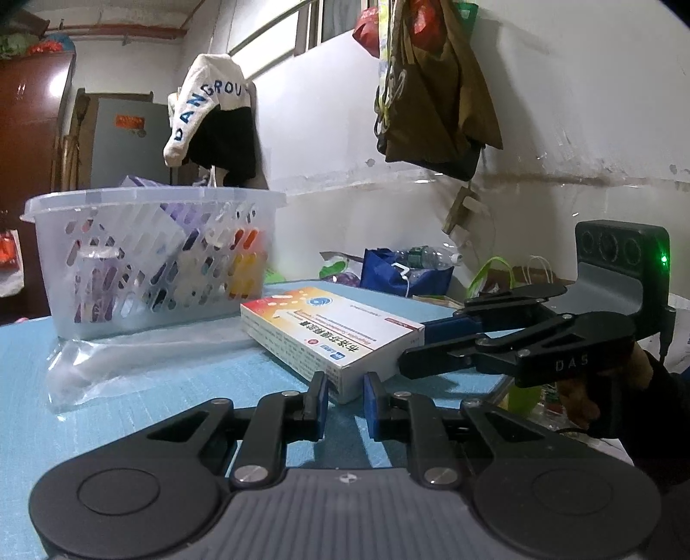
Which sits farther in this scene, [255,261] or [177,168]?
[177,168]

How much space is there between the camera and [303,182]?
3.975 feet

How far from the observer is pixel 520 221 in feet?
2.314

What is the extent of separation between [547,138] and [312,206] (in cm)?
86.3

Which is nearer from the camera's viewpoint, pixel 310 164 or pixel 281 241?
pixel 310 164

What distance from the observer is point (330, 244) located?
1.166 metres

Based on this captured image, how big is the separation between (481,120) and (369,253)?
1.573 feet

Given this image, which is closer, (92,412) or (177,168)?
(92,412)

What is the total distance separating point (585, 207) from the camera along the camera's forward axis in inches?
23.00

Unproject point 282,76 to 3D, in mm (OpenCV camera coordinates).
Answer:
(-295, -1063, 1193)

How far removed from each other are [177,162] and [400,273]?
41.06 inches

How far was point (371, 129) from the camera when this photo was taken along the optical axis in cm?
96.0

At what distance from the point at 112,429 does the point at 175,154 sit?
1.335m

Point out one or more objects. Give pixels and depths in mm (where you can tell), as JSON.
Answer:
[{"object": "clear plastic bag", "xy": [99, 370]}, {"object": "blue table", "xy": [181, 387], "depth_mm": 170}, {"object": "white slotted basket", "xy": [151, 258], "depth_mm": 257}, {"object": "white medicine box", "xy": [327, 334], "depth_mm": 186}]

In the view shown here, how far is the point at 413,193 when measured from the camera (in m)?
0.907

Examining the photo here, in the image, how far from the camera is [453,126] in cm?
62.0

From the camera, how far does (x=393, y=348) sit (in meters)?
0.181

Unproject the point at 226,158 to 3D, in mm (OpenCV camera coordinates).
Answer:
(-530, -659, 1252)
